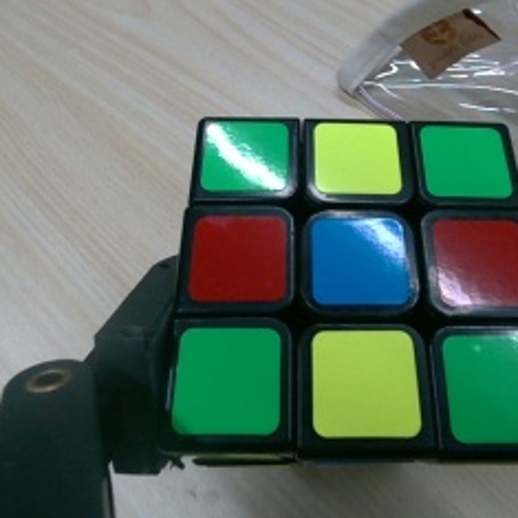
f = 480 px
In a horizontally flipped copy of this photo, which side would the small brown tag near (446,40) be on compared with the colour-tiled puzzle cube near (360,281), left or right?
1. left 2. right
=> 1
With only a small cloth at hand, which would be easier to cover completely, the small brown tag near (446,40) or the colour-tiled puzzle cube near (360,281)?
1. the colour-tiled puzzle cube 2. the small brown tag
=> 2
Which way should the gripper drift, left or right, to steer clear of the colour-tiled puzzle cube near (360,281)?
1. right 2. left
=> 2
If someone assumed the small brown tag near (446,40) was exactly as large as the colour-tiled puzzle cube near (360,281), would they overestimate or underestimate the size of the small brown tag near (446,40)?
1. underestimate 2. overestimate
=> 2
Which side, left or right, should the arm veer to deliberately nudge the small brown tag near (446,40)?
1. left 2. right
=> 2
